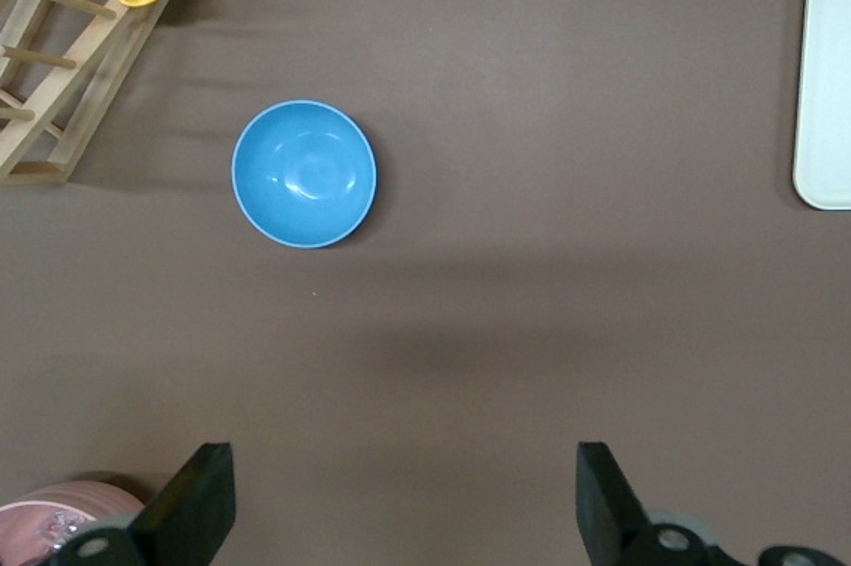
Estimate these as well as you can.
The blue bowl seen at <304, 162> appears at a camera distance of 56.4 centimeters.
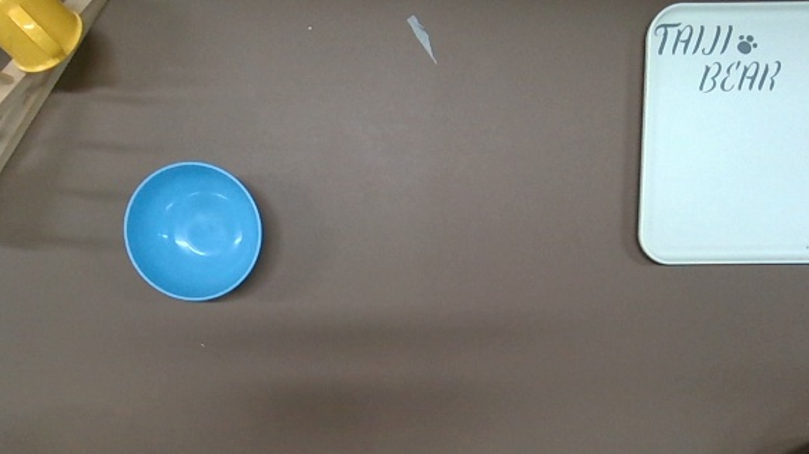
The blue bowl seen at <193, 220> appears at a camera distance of 56.5 centimeters.
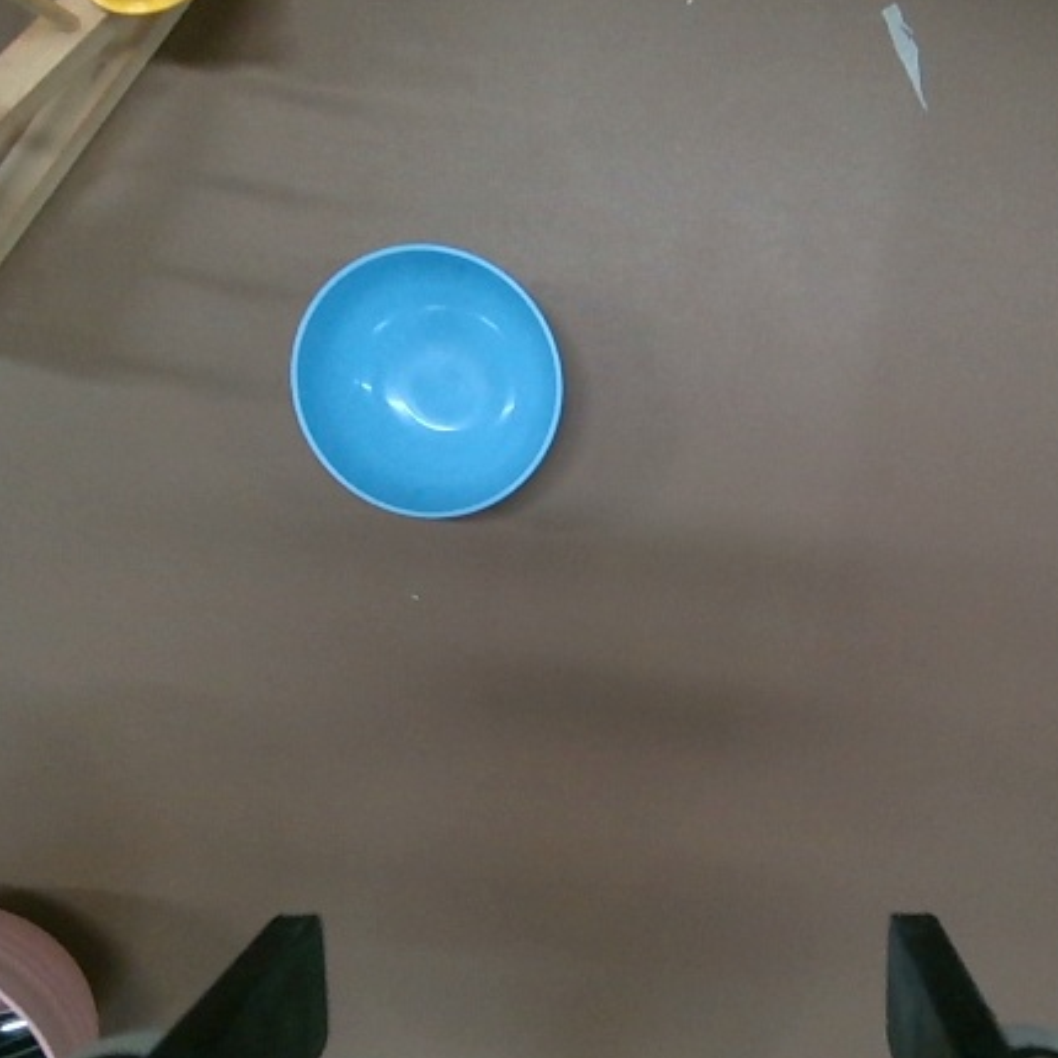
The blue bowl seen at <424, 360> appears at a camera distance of 50.7 centimeters.
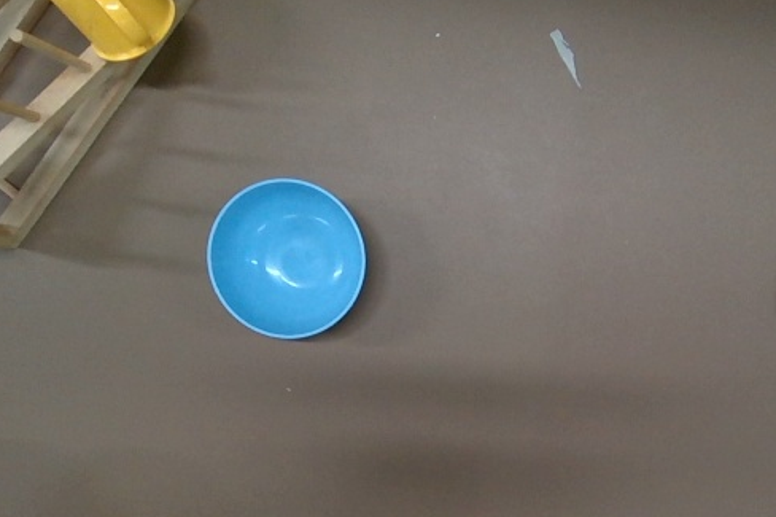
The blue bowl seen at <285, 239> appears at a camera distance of 55.3 centimeters.
